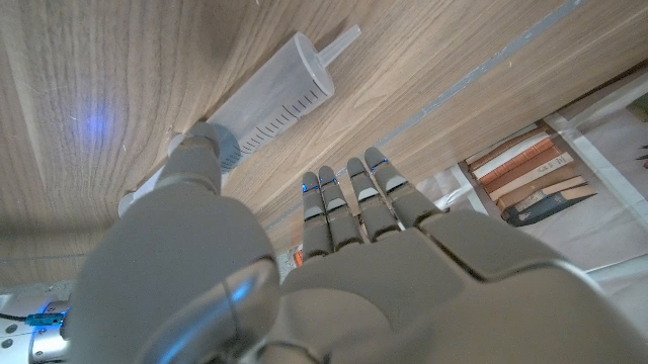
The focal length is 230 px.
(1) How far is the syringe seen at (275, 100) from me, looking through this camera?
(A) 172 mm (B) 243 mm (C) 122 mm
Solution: (A)
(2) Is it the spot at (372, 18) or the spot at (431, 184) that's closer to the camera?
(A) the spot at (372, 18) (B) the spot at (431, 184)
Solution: (A)
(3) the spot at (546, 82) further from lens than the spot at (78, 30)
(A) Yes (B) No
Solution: (A)
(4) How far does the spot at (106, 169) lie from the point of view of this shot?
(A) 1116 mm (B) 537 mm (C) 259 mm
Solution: (C)
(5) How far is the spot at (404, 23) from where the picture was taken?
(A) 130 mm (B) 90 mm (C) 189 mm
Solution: (C)
